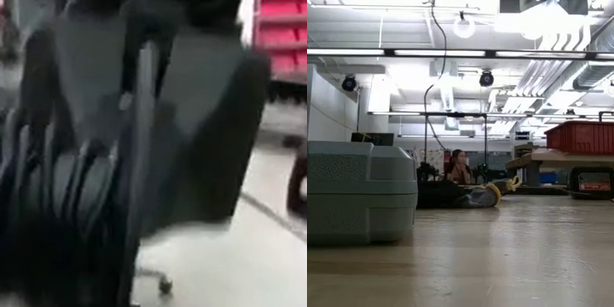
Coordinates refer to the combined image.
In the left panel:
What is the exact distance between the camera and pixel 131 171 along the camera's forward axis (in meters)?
0.118

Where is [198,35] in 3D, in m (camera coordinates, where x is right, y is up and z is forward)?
(0.012, 0.034, 0.191)

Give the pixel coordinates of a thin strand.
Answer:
[141, 129]

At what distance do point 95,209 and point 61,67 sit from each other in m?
0.075

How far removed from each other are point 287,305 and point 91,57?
297.3 cm

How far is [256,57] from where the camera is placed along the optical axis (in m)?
0.189

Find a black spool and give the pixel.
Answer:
(50,167)

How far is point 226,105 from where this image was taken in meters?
0.176

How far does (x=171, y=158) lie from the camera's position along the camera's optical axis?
0.494 feet

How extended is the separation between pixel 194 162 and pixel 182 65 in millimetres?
31

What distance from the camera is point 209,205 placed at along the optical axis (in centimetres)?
17.9

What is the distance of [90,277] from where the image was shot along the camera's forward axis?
11.2cm

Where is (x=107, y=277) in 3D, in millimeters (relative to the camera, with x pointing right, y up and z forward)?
(-8, -22, 109)

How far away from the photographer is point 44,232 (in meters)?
0.112

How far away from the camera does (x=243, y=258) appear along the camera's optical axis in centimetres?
352.0

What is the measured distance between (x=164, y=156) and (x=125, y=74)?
42mm
